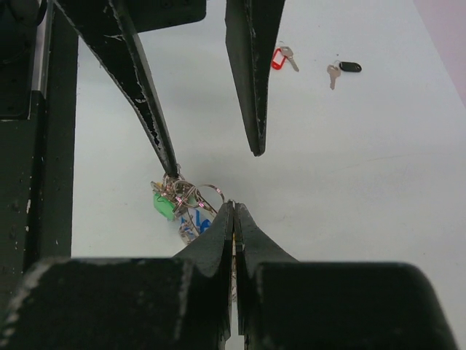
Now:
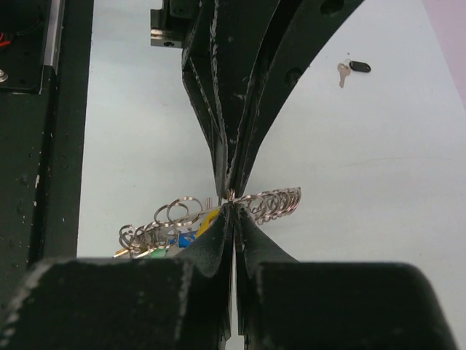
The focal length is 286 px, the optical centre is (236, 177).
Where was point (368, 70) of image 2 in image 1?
[359, 69]
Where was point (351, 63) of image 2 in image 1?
[340, 64]
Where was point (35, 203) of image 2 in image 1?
[27, 228]
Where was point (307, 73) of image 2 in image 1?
[296, 78]
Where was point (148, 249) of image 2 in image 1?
hidden
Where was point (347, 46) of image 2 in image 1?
[336, 47]
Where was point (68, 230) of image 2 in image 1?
[62, 253]
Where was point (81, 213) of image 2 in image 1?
[74, 235]
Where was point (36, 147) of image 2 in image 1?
[27, 172]
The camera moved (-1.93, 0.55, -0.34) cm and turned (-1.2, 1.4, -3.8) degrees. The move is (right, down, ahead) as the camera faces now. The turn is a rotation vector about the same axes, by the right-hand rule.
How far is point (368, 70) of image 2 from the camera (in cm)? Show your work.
Same point in image 1: (359, 69)
Lens distortion: small
Corrected for the turn = (359, 69) rotated by (1.2, -1.4, 3.8) degrees = (359, 71)
Shift in x = 359 - 368 = -9 px, too small to triangulate
Depth by eye ~ 52.8 cm
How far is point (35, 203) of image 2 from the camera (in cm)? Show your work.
Same point in image 1: (27, 228)
Lens distortion: small
Corrected for the turn = (27, 228) rotated by (1.2, -1.4, 3.8) degrees = (14, 208)
Shift in x = 14 - 35 = -21 px
Pixels from centre = 14 - 236 = -222 px
Depth = (focal length * move right - pixels from centre * move ahead) / shift = (286 * (-1.93) - (-222) * (-0.34)) / (-21) = (-551.98 - 75.48) / (-21) = -627.46 / (-21) = 29.9 cm
